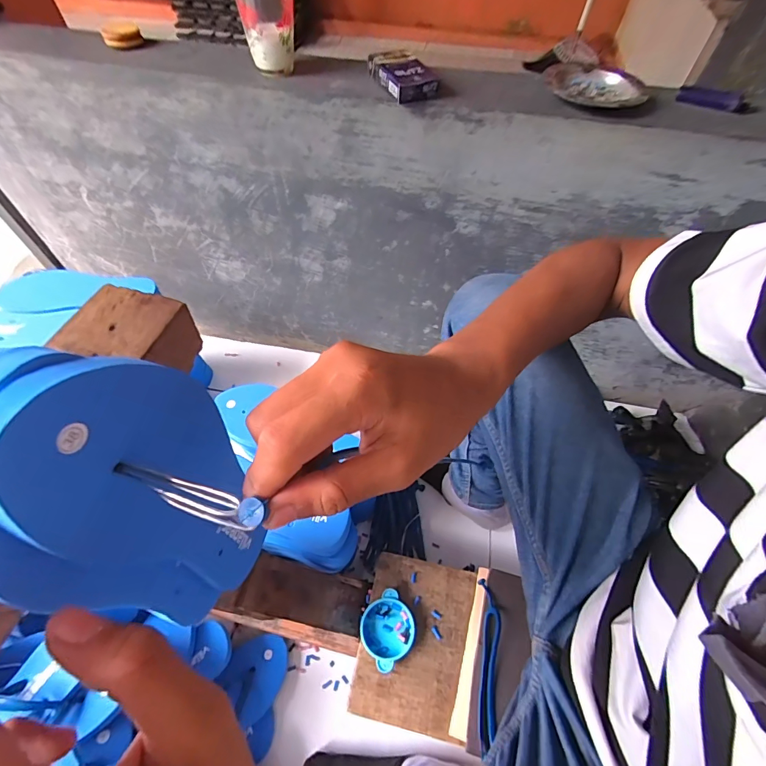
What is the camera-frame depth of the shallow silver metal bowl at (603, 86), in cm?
47.1
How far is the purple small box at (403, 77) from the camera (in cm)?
47.5
